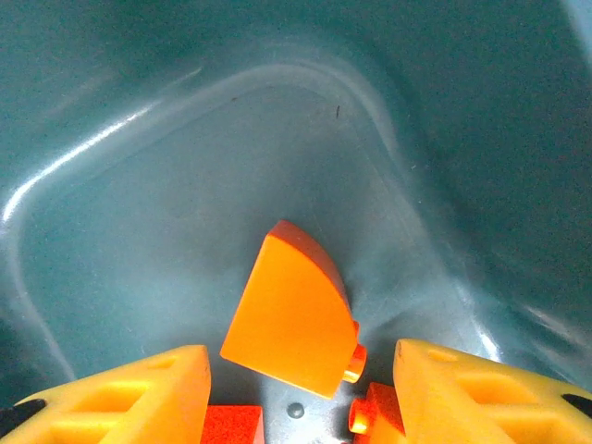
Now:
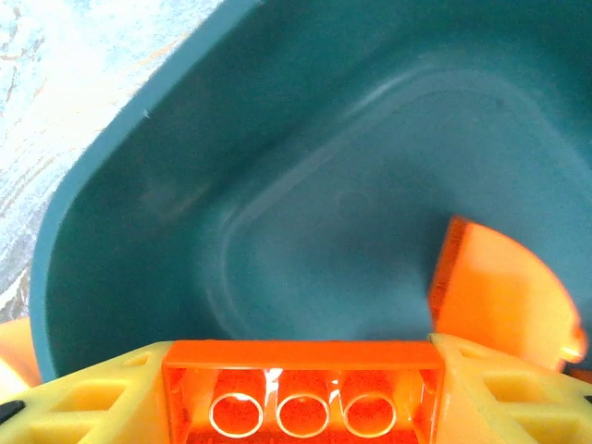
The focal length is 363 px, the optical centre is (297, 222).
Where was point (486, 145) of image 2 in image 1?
[321, 151]
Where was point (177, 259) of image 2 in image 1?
out of view
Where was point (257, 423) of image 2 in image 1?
out of view
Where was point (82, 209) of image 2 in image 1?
out of view
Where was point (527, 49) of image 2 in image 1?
[364, 61]
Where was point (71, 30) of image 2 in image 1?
out of view
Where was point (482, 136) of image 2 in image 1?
[318, 141]
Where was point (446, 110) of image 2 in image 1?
[286, 108]
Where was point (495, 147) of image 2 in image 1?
[329, 155]
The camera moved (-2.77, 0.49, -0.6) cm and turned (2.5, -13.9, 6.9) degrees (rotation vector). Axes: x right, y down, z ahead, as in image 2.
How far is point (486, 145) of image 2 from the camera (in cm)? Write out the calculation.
In image 1: (321, 151)
Lens distortion: small
Without the rotation = (321, 151) rotated by (-2.5, 13.9, -6.9) degrees = (404, 157)
Parallax in x = 404 - 486 = -82 px
Pixels from centre = 404 - 297 = 107 px
Depth = (focal length · move right - pixels from centre · move ahead) / parallax = (363 · (-2.77) - 107 · (-0.6)) / (-82) = (-1005.51 - (-64.2)) / (-82) = -941.31 / (-82) = 11.5 cm
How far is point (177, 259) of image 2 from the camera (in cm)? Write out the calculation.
In image 1: out of view, so can't triangulate
Depth by eye ≈ 12.5 cm
